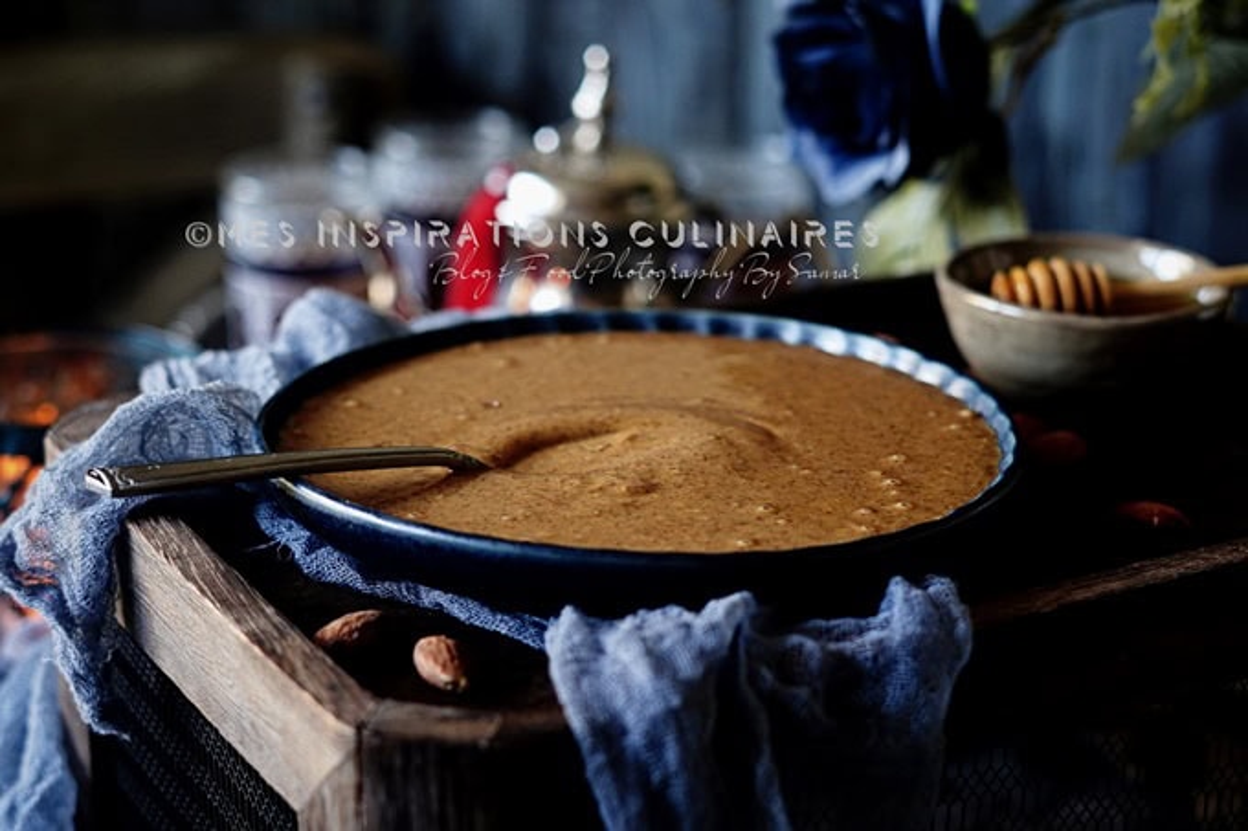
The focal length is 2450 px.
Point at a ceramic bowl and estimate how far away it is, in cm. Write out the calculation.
Pixel: (1072, 336)
Edge pixels: (947, 318), (1223, 318)
Apparent size = 1223 - 947 = 276 px
Actual size: about 11.5 cm
Distance from the camera = focal length * actual size / apparent size = 2450 * 11.5 / 276 = 102.1 cm
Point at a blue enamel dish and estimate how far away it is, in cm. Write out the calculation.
Pixel: (623, 569)
Edge pixels: (281, 498), (1014, 476)
Apparent size = sqrt((1014 - 281)^2 + (498 - 476)^2) = 733 px
Actual size: about 23.9 cm
Distance from the camera = focal length * actual size / apparent size = 2450 * 23.9 / 733 = 79.9 cm
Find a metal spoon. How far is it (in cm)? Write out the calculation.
Pixel: (268, 466)
Edge pixels: (85, 481), (485, 463)
Apparent size = sqrt((485 - 85)^2 + (481 - 463)^2) = 400 px
Actual size: about 13.8 cm
Distance from the camera = focal length * actual size / apparent size = 2450 * 13.8 / 400 = 84.5 cm
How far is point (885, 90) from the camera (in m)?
1.18
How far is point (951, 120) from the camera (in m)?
1.19
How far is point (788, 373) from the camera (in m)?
1.00
